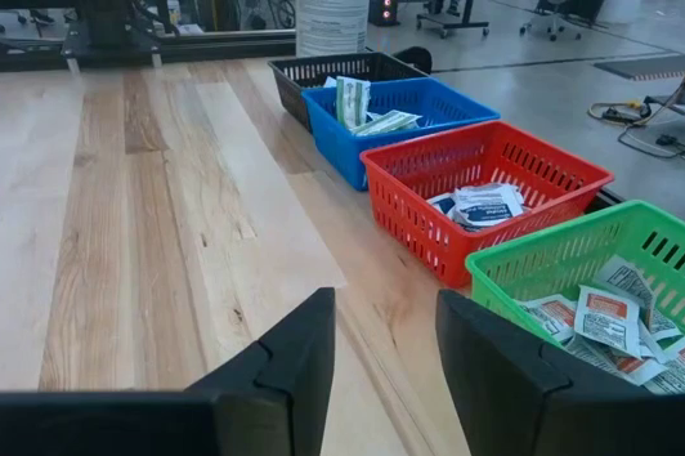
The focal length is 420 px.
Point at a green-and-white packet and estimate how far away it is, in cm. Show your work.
Location: (353, 89)
Edges: (336, 102), (367, 104)
Apparent size = √((367 − 336)² + (104 − 102)²) = 31 px
True size ≈ 3.0 cm
Distance from the camera = focal length × true size ÷ apparent size = 420 × 3.0 ÷ 31 = 40.6 cm
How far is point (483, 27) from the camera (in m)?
4.42
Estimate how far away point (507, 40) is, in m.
4.31
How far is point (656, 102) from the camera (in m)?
2.94
